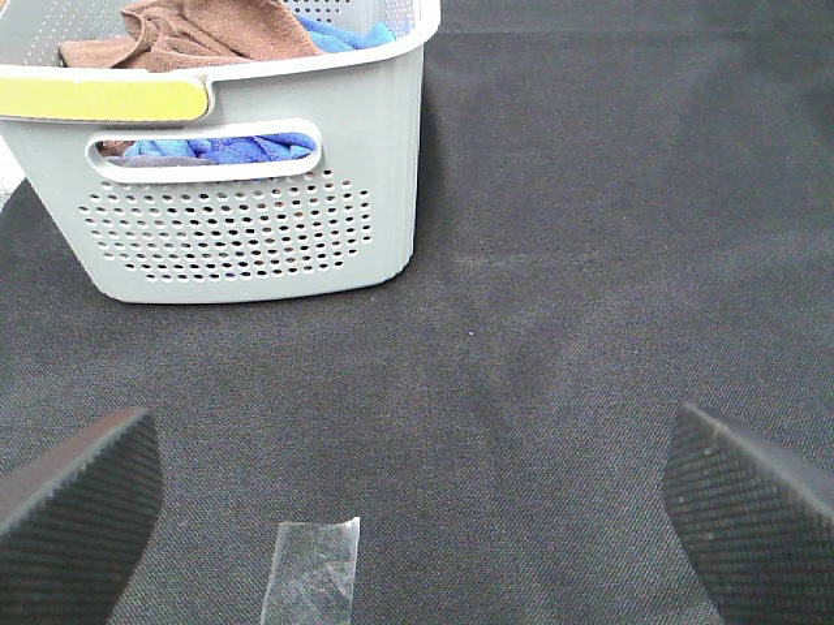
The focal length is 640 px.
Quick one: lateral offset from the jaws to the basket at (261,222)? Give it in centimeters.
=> left by 9.0 centimeters
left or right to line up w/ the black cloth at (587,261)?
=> right
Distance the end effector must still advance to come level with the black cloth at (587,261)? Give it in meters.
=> 0.348 meters
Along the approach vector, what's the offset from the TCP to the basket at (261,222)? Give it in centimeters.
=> 28.2 centimeters
